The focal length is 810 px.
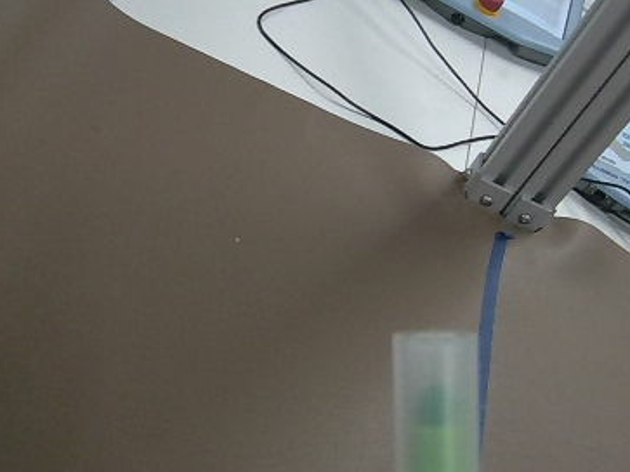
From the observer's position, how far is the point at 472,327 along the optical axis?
51.2 cm

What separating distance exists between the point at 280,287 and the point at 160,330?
3.06 inches

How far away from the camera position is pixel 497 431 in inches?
18.36

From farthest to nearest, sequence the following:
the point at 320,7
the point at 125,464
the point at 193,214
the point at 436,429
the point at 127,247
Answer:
the point at 320,7, the point at 193,214, the point at 127,247, the point at 125,464, the point at 436,429

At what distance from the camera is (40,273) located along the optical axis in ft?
1.410

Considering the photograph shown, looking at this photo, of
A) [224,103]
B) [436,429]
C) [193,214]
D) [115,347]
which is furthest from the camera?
[224,103]

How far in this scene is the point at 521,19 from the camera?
0.977m

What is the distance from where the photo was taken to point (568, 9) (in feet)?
3.419

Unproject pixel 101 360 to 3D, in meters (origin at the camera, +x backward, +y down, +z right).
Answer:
(-0.411, 0.061, -0.105)

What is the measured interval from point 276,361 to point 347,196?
146 mm

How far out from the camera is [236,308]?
0.459 metres

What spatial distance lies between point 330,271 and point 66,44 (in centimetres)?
23.3

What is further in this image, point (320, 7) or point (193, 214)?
point (320, 7)

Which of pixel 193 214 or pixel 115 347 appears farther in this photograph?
pixel 193 214

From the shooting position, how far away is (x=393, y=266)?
521 mm

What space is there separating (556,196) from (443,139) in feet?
0.845

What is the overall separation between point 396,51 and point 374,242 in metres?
0.416

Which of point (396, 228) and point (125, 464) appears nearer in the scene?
point (125, 464)

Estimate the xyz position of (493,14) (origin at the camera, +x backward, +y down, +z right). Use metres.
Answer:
(-0.963, -0.271, 0.218)

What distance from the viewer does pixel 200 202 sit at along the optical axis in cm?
49.8

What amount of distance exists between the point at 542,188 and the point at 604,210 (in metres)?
0.289

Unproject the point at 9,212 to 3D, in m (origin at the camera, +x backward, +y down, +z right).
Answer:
(-0.447, -0.013, -0.163)

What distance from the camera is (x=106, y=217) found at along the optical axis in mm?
467
